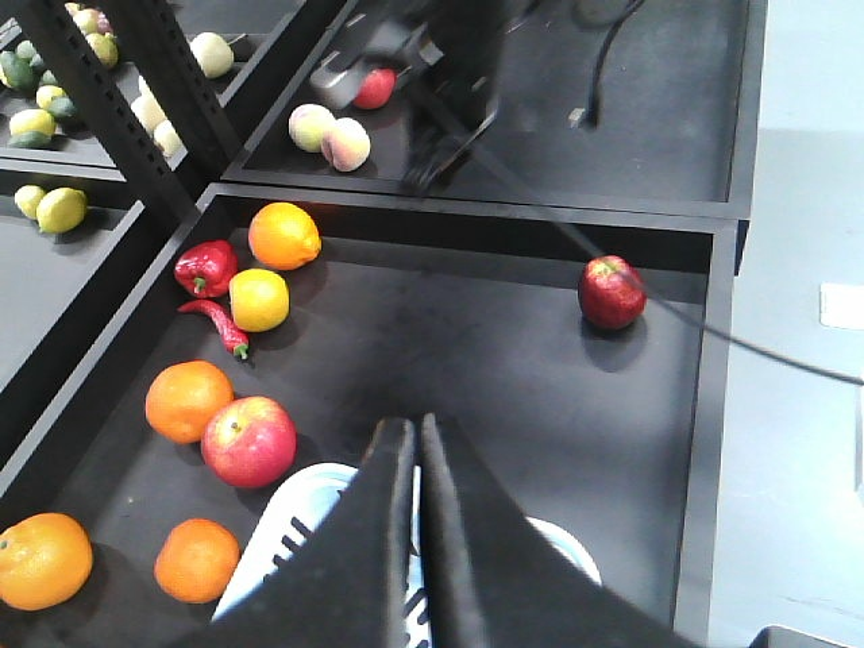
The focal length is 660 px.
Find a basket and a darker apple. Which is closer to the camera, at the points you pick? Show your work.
Basket: pixel (304, 519), depth ≈ 59.5 cm
Darker apple: pixel (610, 292), depth ≈ 71.3 cm
Comparison: 59.5 < 71.3
Answer: basket
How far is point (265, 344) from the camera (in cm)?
87.7
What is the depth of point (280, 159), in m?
1.109
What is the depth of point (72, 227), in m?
1.113
